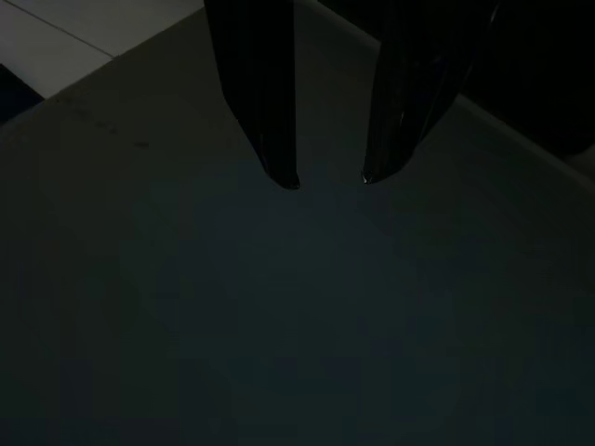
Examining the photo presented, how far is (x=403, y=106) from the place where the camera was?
76 millimetres

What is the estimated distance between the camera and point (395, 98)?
0.08 m

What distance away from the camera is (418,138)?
0.278 ft
